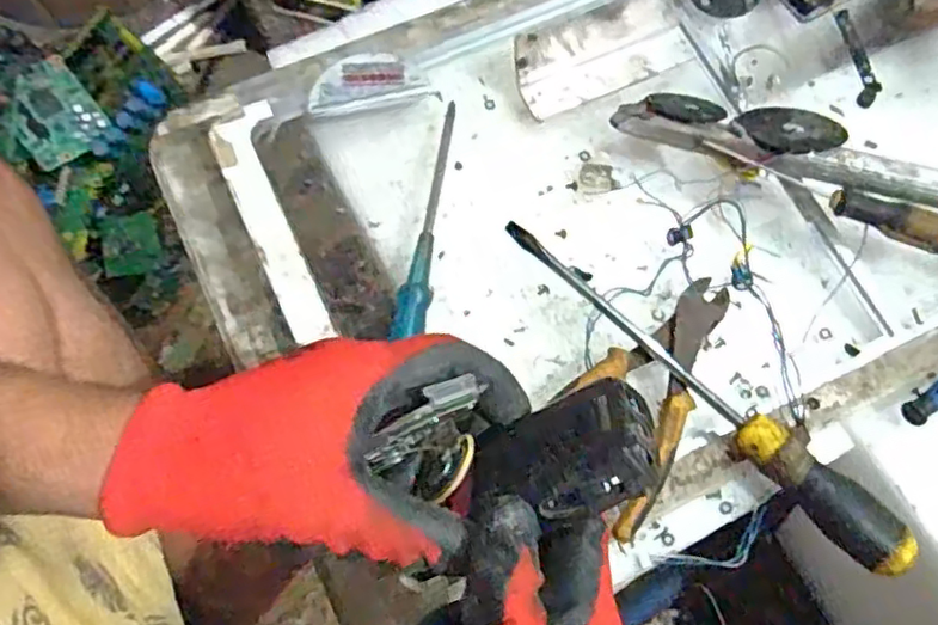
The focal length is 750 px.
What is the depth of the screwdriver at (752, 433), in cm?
45.9
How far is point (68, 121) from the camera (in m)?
0.78
